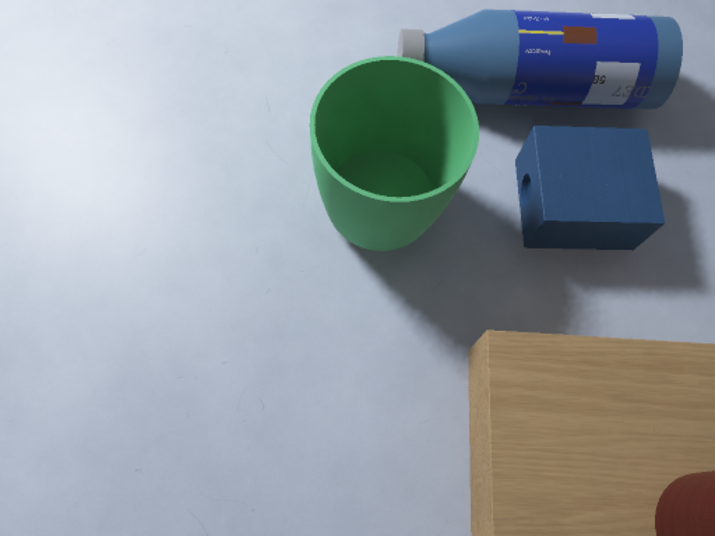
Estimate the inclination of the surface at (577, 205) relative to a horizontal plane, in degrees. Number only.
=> 0
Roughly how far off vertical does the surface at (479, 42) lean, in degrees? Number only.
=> 59
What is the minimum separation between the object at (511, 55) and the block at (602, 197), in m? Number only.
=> 0.028
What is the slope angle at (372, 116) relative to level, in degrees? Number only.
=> 83
